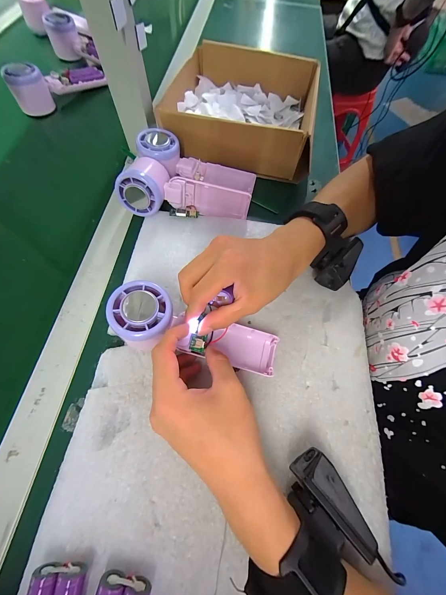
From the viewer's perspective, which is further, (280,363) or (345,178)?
(345,178)

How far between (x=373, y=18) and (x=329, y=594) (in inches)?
57.67

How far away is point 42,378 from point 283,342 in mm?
252

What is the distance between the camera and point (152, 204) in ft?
1.037

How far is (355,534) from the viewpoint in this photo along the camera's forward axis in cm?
17.0

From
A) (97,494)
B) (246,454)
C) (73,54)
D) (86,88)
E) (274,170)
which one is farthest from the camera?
(73,54)

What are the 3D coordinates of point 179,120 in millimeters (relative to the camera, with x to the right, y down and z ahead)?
(-58, -234, 326)

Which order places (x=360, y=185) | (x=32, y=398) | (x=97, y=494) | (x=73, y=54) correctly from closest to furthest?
(x=97, y=494)
(x=32, y=398)
(x=360, y=185)
(x=73, y=54)

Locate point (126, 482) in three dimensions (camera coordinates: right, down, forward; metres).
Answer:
(-0.082, 0.158, 0.205)

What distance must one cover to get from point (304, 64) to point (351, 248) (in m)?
0.352

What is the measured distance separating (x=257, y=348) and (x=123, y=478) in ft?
0.542

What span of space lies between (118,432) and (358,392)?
235mm

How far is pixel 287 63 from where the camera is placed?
411mm

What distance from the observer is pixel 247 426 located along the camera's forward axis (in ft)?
0.563

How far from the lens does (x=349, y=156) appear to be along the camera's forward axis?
130.9 centimetres

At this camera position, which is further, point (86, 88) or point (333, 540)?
point (86, 88)

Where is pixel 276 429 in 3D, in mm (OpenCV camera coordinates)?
(51, 126, 226)

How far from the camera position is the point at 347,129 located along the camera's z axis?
1393 millimetres

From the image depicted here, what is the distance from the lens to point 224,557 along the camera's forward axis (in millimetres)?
184

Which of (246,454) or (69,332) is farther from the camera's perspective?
(69,332)

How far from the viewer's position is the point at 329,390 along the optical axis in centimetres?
24.0

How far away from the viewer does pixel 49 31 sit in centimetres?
48.8

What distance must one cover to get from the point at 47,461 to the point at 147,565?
122mm
